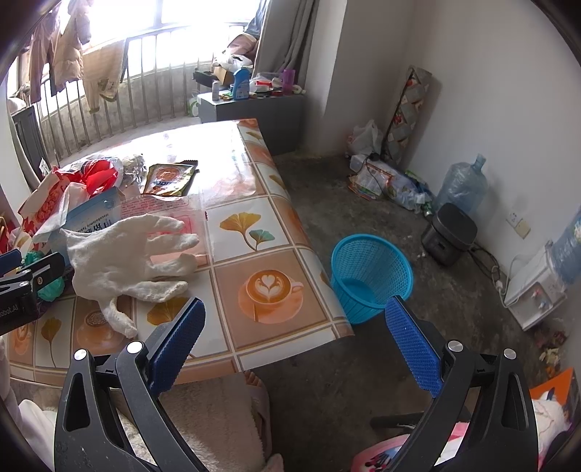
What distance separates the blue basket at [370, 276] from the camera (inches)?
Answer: 29.9 inches.
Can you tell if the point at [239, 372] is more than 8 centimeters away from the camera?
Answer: Yes.
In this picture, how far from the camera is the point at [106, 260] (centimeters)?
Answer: 17.6 centimeters.
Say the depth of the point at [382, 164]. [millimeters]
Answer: 1295 millimeters.
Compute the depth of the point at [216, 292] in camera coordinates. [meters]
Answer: 0.208 meters.
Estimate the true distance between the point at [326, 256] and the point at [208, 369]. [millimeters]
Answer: 752 millimeters.
